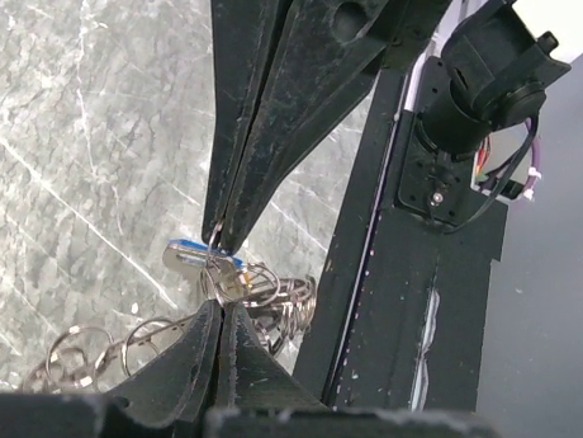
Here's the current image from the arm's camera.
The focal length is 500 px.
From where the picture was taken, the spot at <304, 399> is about 7.8 centimetres away.
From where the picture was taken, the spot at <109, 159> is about 42.5 centimetres away.
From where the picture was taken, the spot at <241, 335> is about 11.1 centimetres away.
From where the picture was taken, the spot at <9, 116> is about 41.8 centimetres away.
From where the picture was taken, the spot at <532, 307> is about 46.8 centimetres away.
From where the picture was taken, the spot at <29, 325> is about 34.8 centimetres away.
